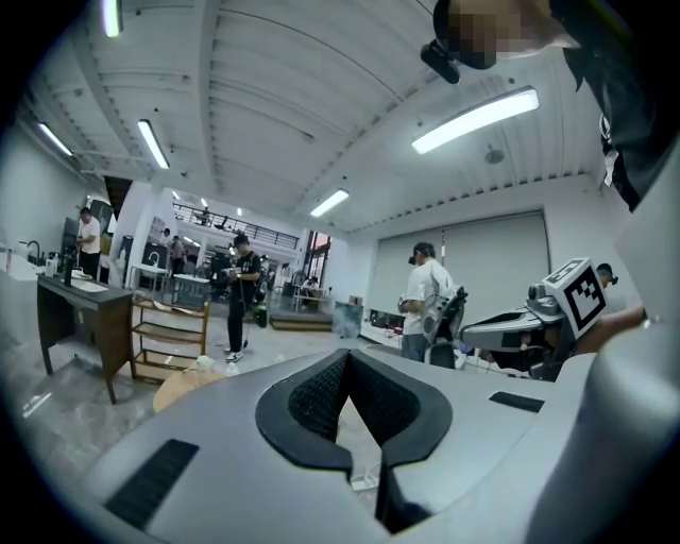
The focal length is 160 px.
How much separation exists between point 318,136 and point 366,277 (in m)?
3.119

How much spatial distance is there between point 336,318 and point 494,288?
326.6 cm

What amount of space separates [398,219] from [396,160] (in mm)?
1642

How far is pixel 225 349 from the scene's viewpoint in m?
1.740

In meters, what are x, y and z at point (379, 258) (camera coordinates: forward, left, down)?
(3.960, -0.883, -0.347)

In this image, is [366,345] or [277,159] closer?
[277,159]

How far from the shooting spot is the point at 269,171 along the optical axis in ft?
7.861

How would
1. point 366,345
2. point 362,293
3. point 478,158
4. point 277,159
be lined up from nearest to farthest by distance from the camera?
point 478,158, point 277,159, point 366,345, point 362,293

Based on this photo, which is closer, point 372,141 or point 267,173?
point 372,141

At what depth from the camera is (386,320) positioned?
3506mm

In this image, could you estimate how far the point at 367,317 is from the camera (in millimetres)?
3908

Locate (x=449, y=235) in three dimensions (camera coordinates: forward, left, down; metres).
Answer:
(2.655, -1.961, -0.695)

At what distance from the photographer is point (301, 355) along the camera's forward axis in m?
2.270

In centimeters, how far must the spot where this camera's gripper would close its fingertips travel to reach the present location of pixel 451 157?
249.9

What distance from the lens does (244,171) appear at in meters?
2.373

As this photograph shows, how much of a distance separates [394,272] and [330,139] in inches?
110.90

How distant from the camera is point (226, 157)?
6.513 ft

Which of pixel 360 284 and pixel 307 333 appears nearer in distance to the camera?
pixel 307 333

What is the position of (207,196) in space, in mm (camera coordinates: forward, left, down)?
(2833, 3125, -1755)

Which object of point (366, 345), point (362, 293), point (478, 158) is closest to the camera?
point (478, 158)

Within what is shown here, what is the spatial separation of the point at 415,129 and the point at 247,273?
102.21 inches

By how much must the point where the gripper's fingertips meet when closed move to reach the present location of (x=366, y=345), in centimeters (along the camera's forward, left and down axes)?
(311.4, -44.8, 149.9)

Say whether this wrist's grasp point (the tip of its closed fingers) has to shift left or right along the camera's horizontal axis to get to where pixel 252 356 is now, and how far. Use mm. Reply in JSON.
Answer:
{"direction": "left", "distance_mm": 1242}

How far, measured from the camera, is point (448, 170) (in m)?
1.790

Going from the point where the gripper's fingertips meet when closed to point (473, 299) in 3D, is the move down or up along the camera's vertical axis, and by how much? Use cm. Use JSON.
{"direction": "down", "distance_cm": 37.9}

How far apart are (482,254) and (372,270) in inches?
95.52

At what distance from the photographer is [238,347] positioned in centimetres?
171.8
